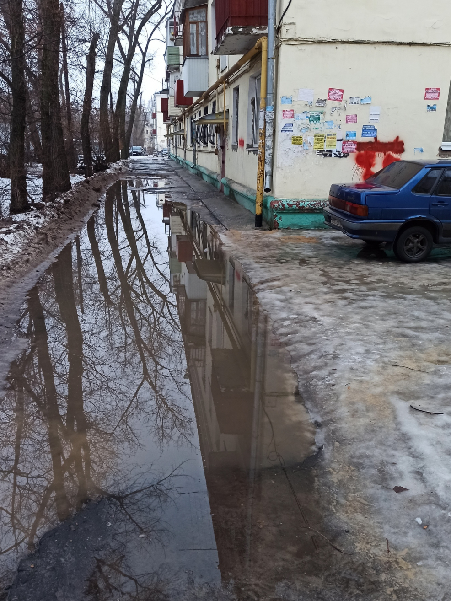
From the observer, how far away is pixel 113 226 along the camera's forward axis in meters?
12.0

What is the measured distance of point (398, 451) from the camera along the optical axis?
10.8ft

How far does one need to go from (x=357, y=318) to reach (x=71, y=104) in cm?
1926

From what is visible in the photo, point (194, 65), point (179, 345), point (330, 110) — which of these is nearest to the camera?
point (179, 345)

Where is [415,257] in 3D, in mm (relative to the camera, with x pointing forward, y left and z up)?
(8259, -3081, 699)

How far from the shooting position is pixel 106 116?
89.6 ft

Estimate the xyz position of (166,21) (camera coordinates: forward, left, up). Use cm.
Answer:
(4519, 523, 2475)

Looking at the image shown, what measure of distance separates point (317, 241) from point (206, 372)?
19.9 ft

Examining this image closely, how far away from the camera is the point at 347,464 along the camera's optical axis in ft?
10.5

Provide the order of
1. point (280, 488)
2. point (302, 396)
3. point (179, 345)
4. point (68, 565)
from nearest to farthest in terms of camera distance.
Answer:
point (68, 565) < point (280, 488) < point (302, 396) < point (179, 345)

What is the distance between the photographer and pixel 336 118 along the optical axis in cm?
1054

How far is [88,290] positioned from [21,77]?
6.28 m

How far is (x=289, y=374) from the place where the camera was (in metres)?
4.42

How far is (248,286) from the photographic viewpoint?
23.2ft

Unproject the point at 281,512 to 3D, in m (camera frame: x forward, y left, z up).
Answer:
(2.80, -0.32, -1.18)

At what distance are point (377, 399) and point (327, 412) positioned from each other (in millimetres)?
427

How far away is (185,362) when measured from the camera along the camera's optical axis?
470cm

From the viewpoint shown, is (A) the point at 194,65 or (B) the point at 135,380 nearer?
(B) the point at 135,380

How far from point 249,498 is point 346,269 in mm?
5449

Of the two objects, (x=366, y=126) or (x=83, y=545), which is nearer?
(x=83, y=545)

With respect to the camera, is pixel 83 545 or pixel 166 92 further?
pixel 166 92

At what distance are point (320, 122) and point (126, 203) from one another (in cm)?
758

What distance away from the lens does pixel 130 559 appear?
8.01 feet
